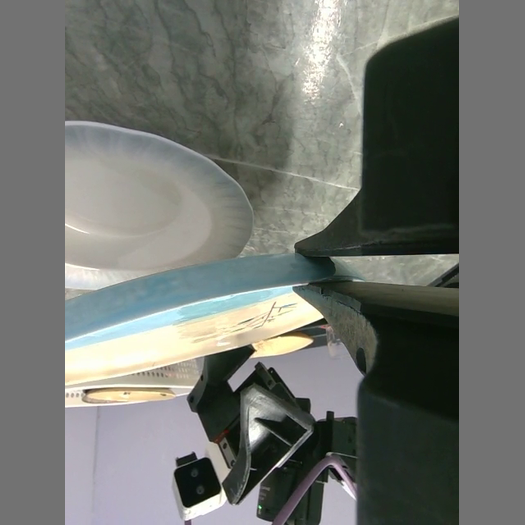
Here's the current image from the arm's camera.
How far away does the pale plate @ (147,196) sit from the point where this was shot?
Roughly 218 millimeters.
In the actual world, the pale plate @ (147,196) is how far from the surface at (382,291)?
Around 173 millimeters, point to point.
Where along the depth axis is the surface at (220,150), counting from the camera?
Somewhere near 203 millimeters.
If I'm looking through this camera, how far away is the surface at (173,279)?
The camera is 103 millimeters from the surface at (173,279).
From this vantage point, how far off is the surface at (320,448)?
384 millimeters from the camera.
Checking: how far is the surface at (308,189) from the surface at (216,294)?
Estimated: 170 millimeters.
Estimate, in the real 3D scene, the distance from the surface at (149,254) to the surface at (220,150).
Around 101 millimeters.
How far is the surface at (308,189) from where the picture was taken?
253 millimeters.
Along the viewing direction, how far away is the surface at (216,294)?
It's roughly 104 millimeters from the lens.
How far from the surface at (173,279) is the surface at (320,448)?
~372 millimeters
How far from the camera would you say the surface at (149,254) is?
Approximately 251 millimeters.
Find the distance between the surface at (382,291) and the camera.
Its depth is about 96 millimeters.
